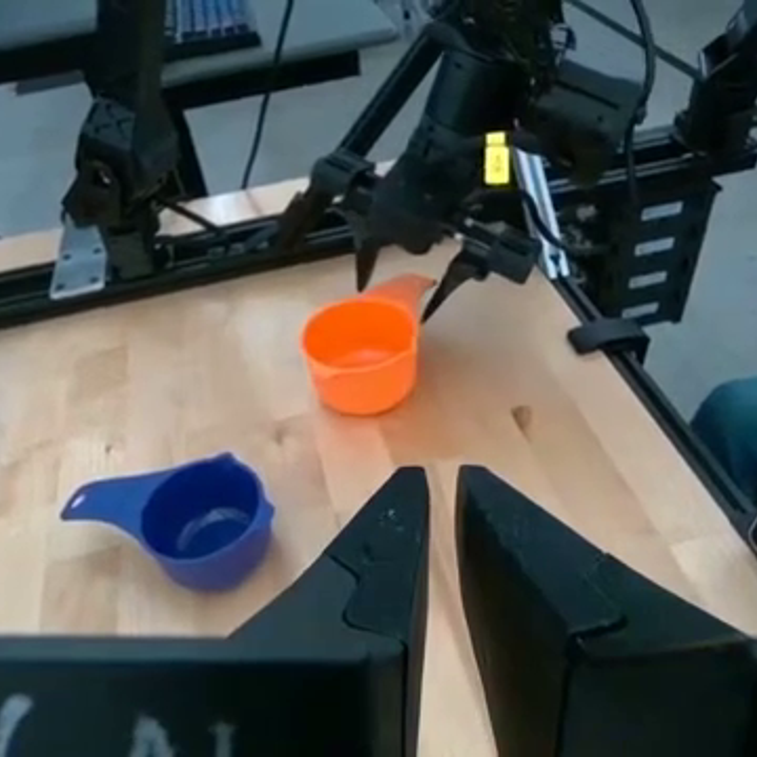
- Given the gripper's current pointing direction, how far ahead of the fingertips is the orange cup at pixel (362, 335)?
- roughly 41.9 centimetres
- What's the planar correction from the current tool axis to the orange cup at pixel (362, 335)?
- 2.5 centimetres to the left / 9.1 centimetres down
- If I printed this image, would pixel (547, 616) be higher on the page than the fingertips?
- no
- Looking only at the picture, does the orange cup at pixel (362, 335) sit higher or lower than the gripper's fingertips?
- higher
